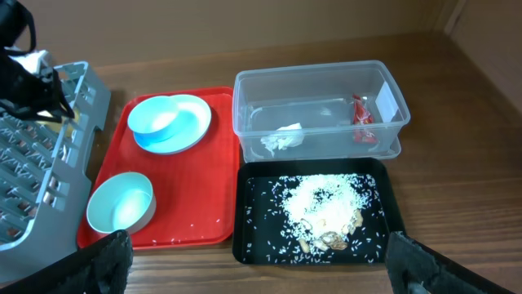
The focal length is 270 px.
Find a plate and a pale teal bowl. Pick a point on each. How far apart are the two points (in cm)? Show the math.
Plate: at (194, 114), depth ~ 62.6 cm
Pale teal bowl: at (122, 202), depth ~ 50.7 cm
Gap in the image plane ~ 21.4 cm
Depth gap = 62.6 - 50.7 = 11.9 cm
Straight-line distance = sqrt(gap in the image plane**2 + depth gap**2) = sqrt(21.4**2 + 11.9**2) = 24.5 cm
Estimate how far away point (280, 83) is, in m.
0.588
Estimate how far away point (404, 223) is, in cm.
43.7
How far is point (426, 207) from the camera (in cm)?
45.1
